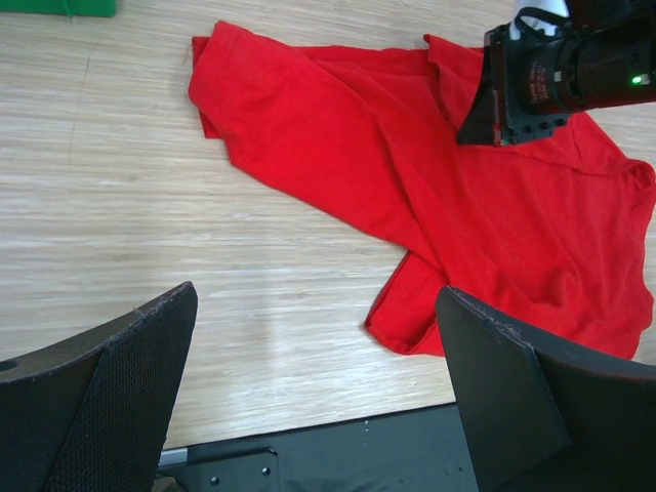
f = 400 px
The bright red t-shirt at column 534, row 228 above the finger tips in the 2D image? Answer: yes
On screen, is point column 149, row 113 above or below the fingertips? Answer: above
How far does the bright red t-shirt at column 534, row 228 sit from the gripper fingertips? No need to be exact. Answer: 16 inches
